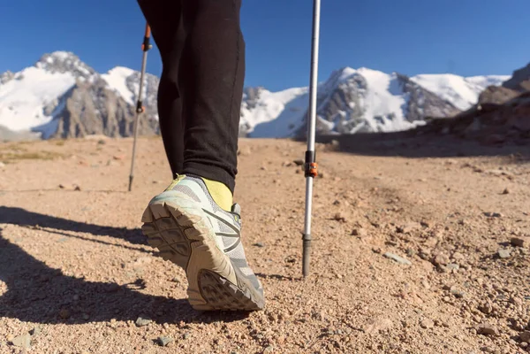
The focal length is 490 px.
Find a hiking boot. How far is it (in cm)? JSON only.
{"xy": [203, 246], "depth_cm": 69.5}
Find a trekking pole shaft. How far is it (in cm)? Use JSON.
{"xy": [140, 98], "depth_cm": 199.9}
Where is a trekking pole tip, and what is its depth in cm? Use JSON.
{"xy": [306, 256], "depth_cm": 92.7}
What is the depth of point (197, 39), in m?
0.766
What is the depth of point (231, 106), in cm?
76.6
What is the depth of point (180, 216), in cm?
66.8
